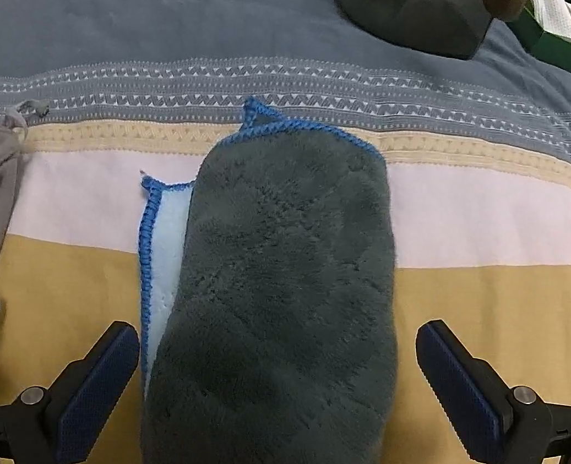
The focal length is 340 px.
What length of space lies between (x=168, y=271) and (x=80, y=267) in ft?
0.21

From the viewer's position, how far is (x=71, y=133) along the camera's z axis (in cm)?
21.8

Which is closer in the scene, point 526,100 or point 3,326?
point 3,326

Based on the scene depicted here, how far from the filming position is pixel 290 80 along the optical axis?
243 mm

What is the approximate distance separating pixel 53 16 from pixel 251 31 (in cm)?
26.1

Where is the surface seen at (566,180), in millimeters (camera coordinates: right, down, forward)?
(246, -44, 229)

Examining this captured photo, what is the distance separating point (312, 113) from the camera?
231mm

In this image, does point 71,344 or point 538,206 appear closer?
point 71,344

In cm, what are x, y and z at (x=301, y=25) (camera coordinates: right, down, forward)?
(1.5, -18.5, 27.4)

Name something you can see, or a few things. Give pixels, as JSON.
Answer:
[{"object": "folded dark teal towel", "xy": [283, 301]}]

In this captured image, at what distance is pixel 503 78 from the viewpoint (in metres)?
0.27

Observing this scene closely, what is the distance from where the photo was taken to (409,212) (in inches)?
8.11

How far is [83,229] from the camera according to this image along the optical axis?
19.0cm

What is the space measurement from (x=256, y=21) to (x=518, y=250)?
283 millimetres

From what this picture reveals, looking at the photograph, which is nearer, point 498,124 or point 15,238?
point 15,238

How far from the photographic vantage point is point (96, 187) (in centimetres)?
20.2

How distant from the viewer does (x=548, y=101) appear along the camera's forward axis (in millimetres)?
267

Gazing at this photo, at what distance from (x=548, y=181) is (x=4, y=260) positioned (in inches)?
16.27
